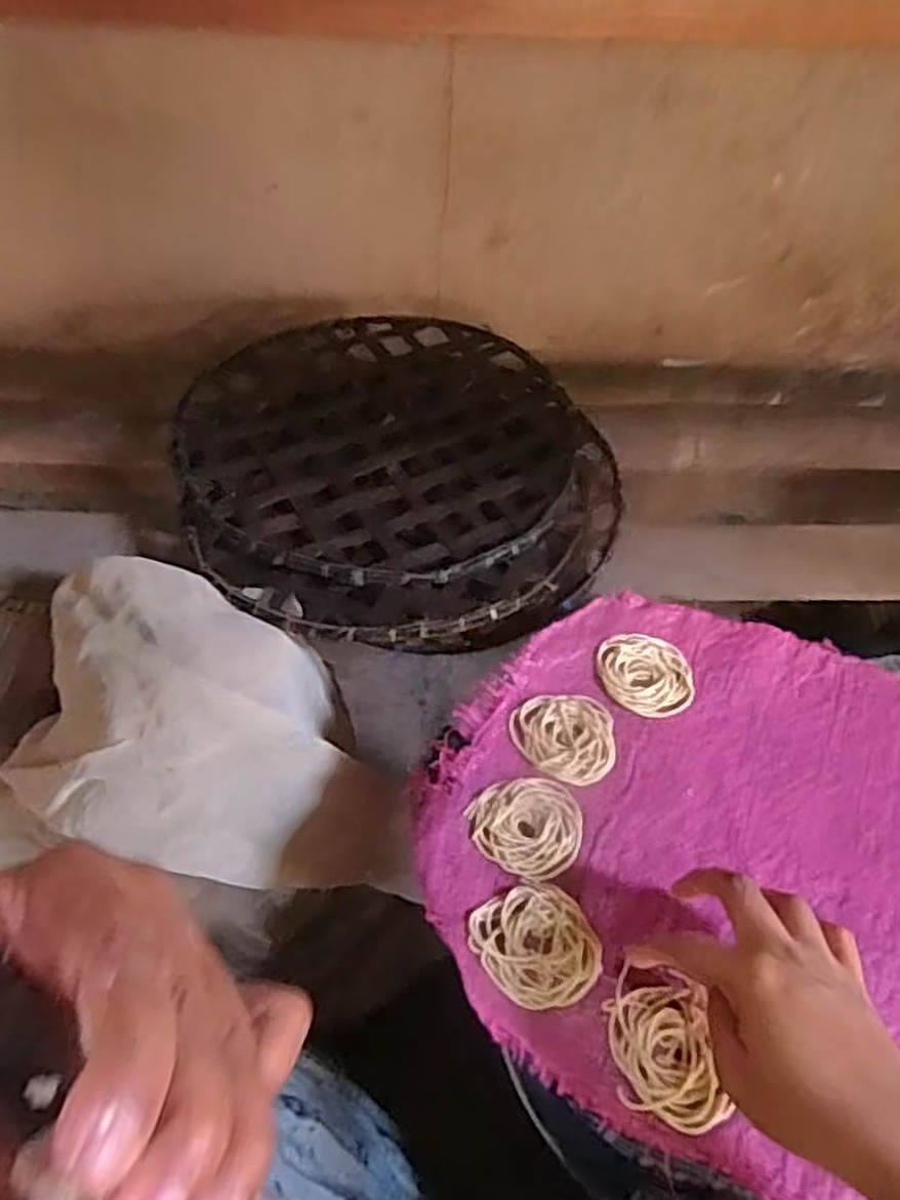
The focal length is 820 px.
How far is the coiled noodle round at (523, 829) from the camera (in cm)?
50.7
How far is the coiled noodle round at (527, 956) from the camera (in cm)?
45.2
